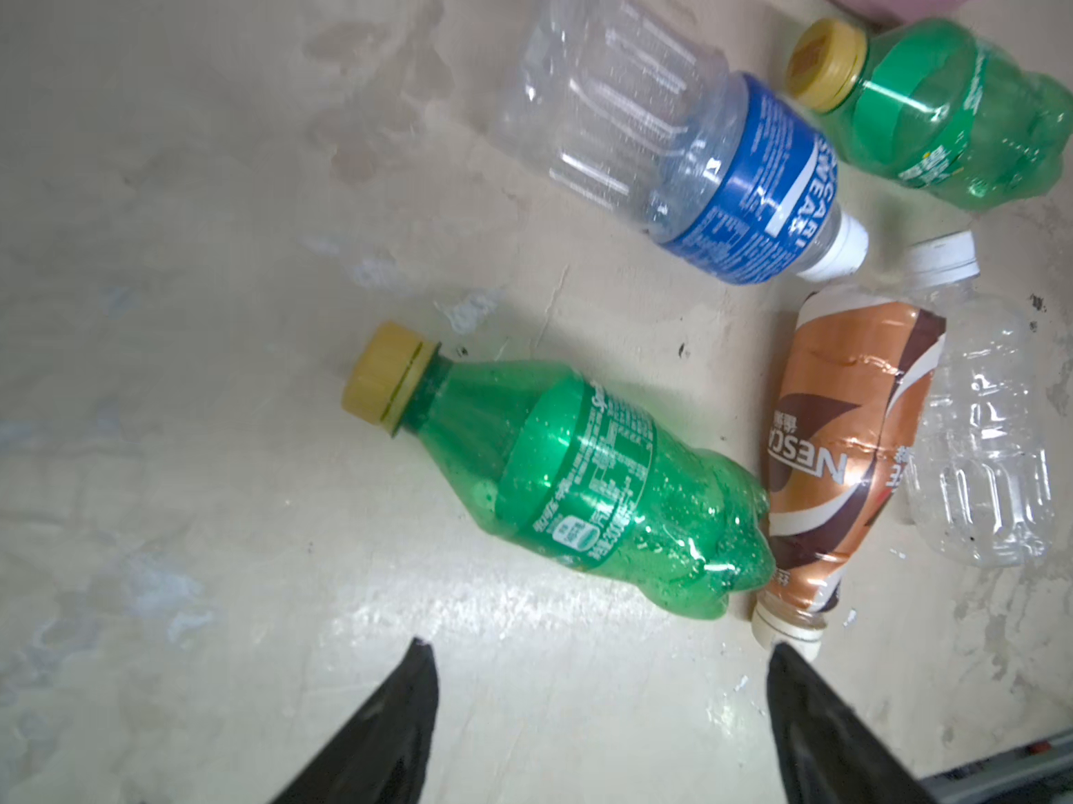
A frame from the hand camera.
[request] From the camera's view, which side of the green bottle @ 565,469 should you push, right or left, to slide it away from the yellow cap @ 390,369?
1: right
2: left
[reply] 2
[request] Splitting the picture with one vertical line so the green bottle @ 565,469 and the yellow cap @ 390,369 land on different sides, which side gets the yellow cap @ 390,369: right or left?
1: left
2: right
[reply] 1
[request] If only a small patch of counter is free, is the green bottle @ 565,469 the worse one to put there rather than the yellow cap @ 390,369?
1: yes
2: no
[reply] 1
[request] In a smallest-to-largest lineup, would putting the green bottle @ 565,469 before the yellow cap @ 390,369 be a mistake?
1: no
2: yes
[reply] 2
